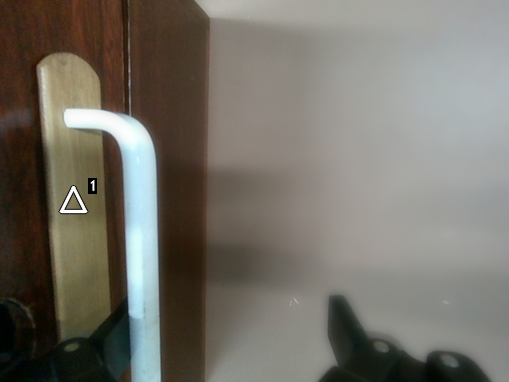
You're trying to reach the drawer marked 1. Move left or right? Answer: left
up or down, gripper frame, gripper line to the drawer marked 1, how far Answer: 6 cm up
